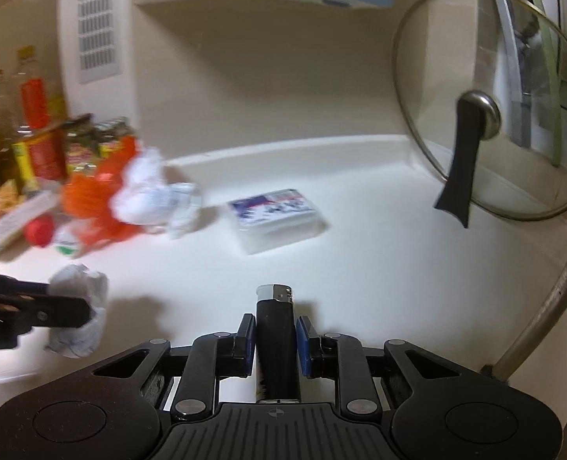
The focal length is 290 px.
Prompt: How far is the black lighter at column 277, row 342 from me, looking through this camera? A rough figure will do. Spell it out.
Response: Thirteen centimetres

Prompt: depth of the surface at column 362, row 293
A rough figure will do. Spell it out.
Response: Twenty-five centimetres

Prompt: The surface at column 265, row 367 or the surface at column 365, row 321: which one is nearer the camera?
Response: The surface at column 265, row 367

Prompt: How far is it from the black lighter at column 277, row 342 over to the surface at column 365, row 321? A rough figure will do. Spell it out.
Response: Eleven centimetres

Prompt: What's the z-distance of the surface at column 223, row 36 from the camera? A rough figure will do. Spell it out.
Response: Twenty-nine centimetres

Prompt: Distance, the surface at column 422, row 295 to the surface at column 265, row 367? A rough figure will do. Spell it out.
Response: Eighteen centimetres

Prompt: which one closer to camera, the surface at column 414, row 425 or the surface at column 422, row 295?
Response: The surface at column 414, row 425

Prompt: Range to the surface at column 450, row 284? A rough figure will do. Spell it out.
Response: Twenty-six centimetres

